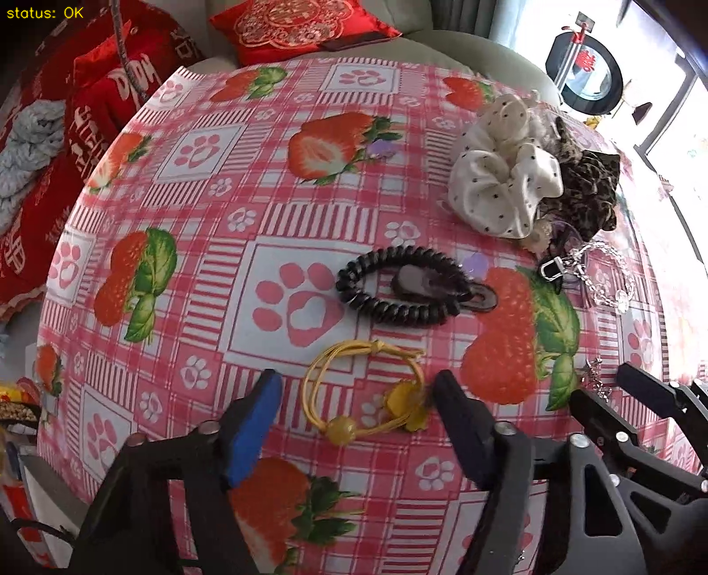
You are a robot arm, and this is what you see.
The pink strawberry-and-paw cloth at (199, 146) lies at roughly 0.18 m from the camera.
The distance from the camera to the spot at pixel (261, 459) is 0.11 m.
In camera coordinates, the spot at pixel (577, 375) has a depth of 0.12 m.
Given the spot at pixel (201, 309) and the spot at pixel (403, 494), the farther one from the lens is the spot at pixel (201, 309).
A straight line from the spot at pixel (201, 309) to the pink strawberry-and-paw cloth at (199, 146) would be 0.16 m long.
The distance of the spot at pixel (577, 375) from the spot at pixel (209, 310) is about 0.22 m.
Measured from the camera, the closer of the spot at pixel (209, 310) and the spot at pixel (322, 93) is the spot at pixel (209, 310).
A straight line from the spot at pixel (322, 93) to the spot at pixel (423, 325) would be 0.23 m long.
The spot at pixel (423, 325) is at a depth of 0.13 m.
